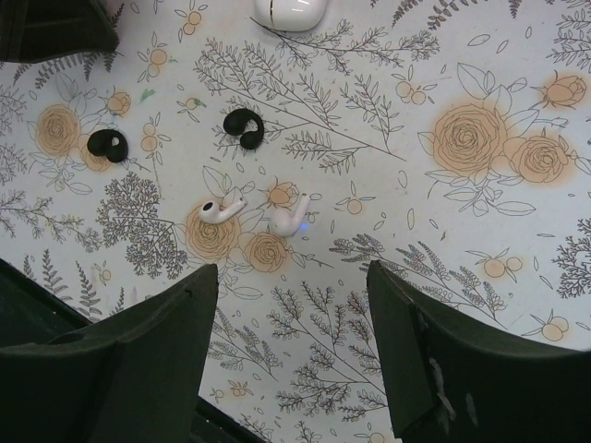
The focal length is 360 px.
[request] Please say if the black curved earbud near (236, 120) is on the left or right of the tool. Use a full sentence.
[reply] The black curved earbud near (236, 120) lies to the gripper's left.
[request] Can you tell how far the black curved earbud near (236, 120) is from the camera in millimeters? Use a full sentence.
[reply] The z-distance from the camera to the black curved earbud near (236, 120) is 231 millimetres.
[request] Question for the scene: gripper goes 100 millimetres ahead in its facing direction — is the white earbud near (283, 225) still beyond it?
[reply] No
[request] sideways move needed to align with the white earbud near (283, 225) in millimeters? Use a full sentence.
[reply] I need to move sideways to line up with the white earbud near (283, 225), and the move is 6 millimetres left.
